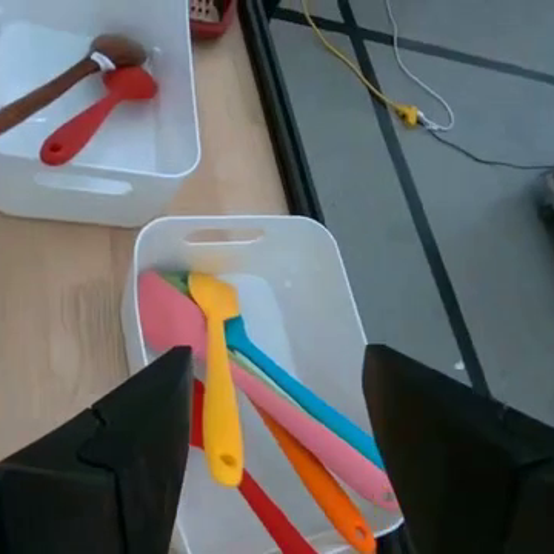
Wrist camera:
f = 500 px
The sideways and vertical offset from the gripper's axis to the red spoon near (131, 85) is 0.09 meters left and 0.06 meters up.
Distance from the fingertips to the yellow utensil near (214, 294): 0.23 meters.
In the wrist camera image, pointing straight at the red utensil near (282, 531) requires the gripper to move down.
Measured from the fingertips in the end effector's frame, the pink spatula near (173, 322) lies 0.05 meters left, 0.08 meters down and 0.19 meters forward.
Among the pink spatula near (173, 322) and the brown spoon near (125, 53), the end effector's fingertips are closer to the pink spatula.
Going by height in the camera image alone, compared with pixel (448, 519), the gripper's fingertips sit higher.
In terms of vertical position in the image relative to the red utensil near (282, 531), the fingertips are further up.
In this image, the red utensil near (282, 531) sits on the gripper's right.
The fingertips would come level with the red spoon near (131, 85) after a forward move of 0.33 meters.
